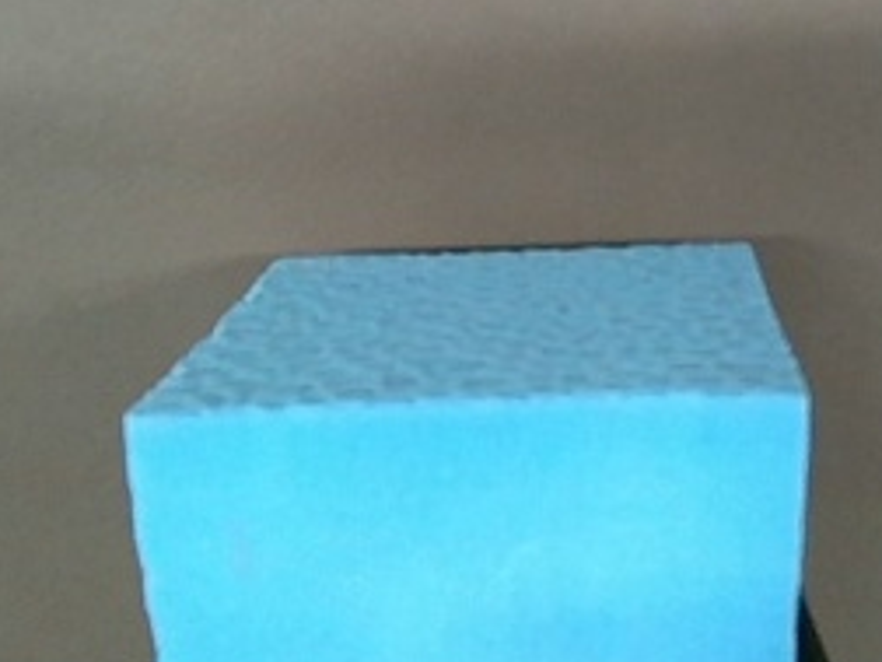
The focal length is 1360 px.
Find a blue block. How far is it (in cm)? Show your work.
Location: (470, 499)
Edge pixels: (152, 616), (792, 616)
Size in the image = 792 − 152 = 640 px
Actual size ≈ 5.5 cm
Distance from the camera = focal length × actual size ÷ size in the image = 1360 × 5.5 ÷ 640 = 11.7 cm
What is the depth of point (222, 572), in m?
0.114
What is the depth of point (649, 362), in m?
0.122
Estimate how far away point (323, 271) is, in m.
0.163
